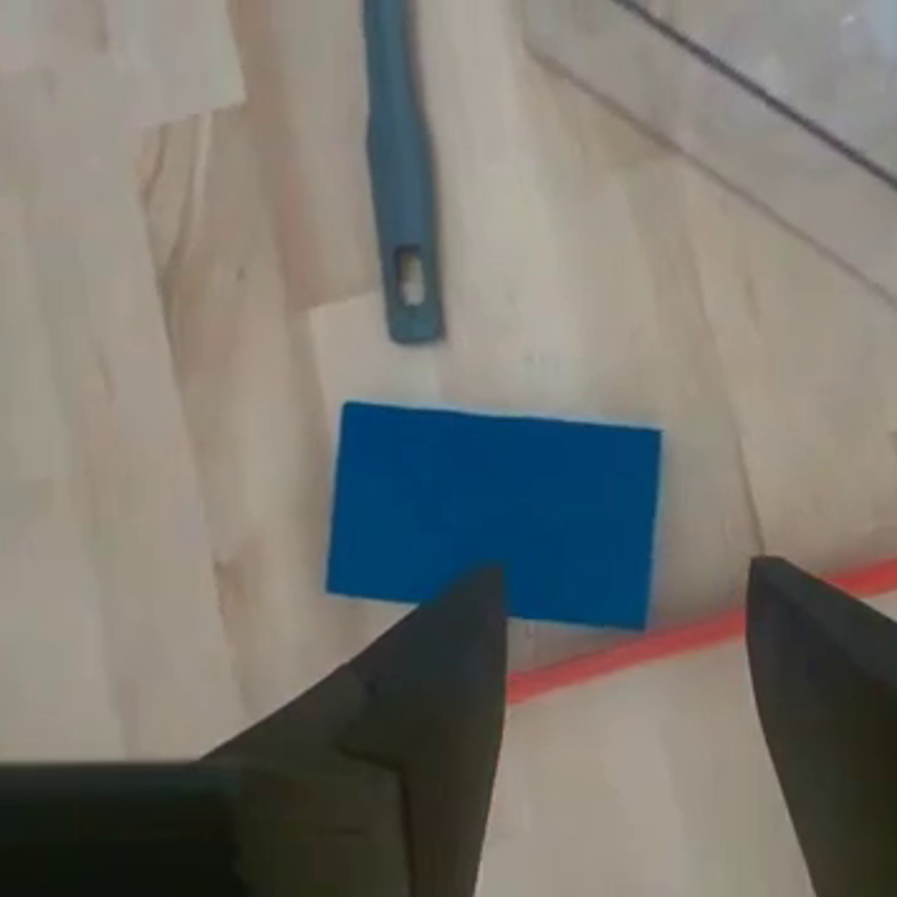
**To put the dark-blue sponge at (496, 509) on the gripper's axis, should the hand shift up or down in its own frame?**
Go down.

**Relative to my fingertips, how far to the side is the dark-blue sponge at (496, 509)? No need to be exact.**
My estimate is 30 mm left.

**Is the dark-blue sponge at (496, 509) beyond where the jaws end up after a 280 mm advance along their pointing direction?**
No

